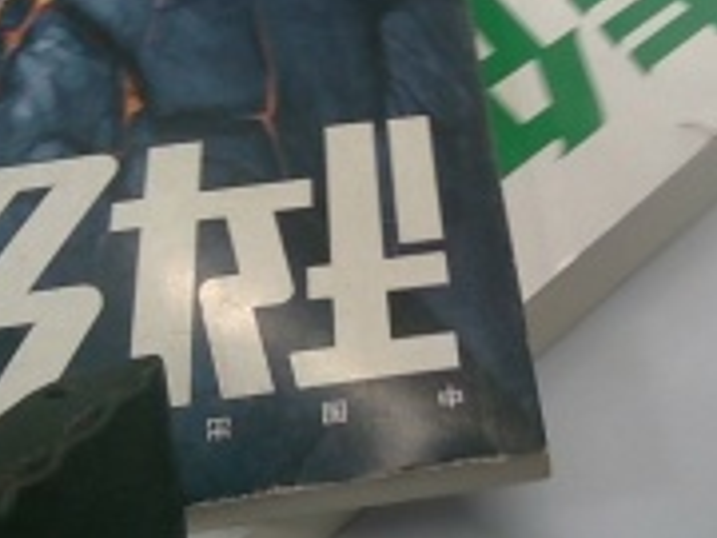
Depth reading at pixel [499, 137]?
12.9 centimetres
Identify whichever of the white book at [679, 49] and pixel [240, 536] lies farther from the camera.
the white book at [679, 49]
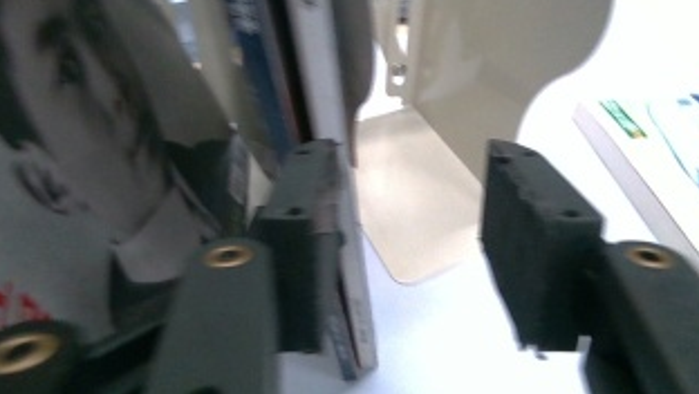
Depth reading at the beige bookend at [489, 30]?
25.2 centimetres
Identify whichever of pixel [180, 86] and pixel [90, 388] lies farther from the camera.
pixel [180, 86]
